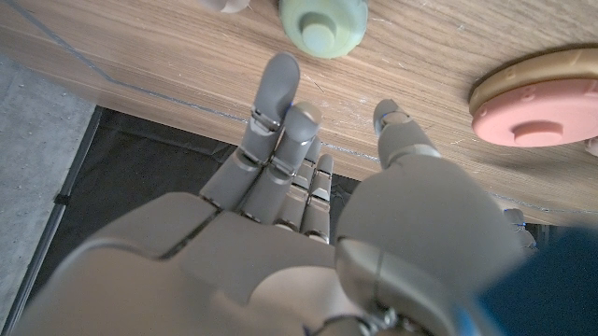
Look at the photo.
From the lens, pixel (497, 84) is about 167 millimeters away.
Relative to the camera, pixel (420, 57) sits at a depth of 176 millimeters.
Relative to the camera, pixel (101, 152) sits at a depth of 620 millimeters.
